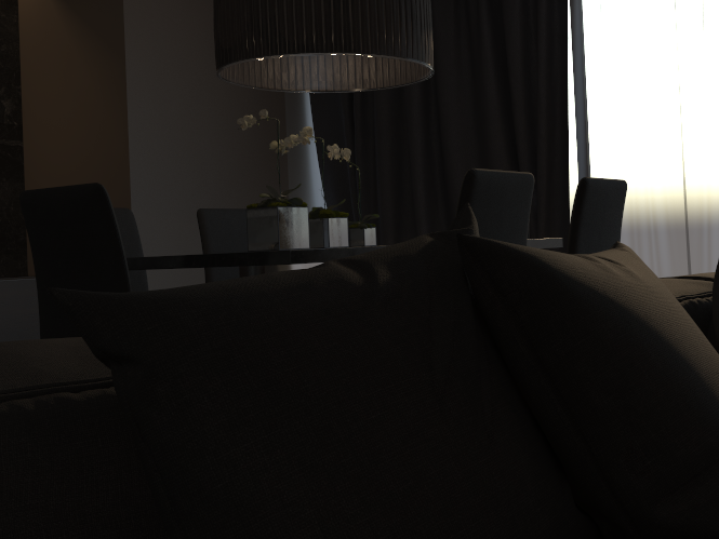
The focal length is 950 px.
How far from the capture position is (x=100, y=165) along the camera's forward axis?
571 centimetres

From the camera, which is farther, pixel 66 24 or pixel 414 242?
pixel 66 24

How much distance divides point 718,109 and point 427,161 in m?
1.91

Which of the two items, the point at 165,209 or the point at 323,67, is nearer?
the point at 323,67

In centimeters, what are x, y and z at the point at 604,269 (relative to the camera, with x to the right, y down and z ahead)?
(27, 0, 105)

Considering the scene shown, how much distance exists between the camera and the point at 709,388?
0.98 metres

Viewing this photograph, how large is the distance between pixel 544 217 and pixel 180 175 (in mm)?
2192

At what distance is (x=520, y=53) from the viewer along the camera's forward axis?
19.2ft

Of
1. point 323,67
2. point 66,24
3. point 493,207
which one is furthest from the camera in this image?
point 66,24

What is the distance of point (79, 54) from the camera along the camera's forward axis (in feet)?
19.0

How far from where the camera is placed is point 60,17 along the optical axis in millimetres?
5892

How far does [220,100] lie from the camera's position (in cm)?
612

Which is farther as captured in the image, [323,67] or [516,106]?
[516,106]

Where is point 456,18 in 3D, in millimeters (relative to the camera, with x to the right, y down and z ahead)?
(625, -1639, 6137)

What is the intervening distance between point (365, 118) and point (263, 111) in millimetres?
3170

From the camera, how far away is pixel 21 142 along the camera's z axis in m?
6.15

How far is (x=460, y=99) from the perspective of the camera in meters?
6.15

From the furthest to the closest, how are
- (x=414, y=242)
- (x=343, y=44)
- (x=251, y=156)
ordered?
1. (x=251, y=156)
2. (x=343, y=44)
3. (x=414, y=242)

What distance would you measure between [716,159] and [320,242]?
293cm

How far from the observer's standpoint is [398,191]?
638 centimetres

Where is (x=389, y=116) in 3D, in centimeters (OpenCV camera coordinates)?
(20, -103, 639)

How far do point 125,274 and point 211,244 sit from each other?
1.64 meters

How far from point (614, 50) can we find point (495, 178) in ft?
11.2
